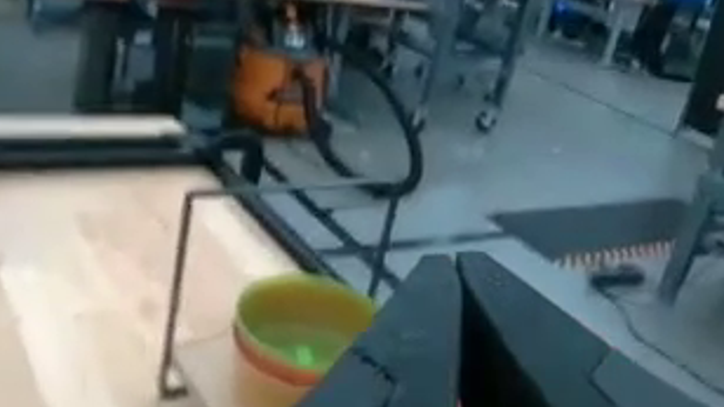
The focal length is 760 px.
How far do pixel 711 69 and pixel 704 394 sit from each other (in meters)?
2.835

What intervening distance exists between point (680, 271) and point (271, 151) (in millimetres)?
1711

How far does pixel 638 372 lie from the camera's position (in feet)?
0.229

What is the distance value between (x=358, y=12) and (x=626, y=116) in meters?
2.321

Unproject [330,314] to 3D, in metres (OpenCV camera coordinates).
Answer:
(-0.025, 0.088, 0.620)

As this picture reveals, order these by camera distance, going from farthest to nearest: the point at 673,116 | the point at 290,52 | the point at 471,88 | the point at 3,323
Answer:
the point at 673,116 → the point at 471,88 → the point at 290,52 → the point at 3,323

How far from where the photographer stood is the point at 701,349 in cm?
255.6

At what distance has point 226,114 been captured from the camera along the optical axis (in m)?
3.298

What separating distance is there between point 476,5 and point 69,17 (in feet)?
7.936

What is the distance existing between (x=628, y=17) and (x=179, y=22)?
365.8 centimetres

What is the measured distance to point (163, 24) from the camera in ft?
9.815

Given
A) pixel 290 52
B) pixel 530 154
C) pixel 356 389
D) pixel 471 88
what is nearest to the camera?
pixel 356 389

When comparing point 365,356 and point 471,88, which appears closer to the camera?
point 365,356

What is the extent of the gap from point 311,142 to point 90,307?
9.087 ft

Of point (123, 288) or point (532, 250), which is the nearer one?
point (123, 288)

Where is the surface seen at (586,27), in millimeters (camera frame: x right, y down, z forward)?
(1702, -1340, 5646)

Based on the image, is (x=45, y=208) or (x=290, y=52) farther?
(x=290, y=52)

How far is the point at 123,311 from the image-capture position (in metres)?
0.719

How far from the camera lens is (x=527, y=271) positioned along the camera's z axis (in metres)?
2.807

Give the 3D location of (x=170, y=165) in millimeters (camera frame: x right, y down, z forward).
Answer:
(-254, -51, 1012)

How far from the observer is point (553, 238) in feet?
10.205

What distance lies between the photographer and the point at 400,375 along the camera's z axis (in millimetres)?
69

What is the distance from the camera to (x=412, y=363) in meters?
0.072
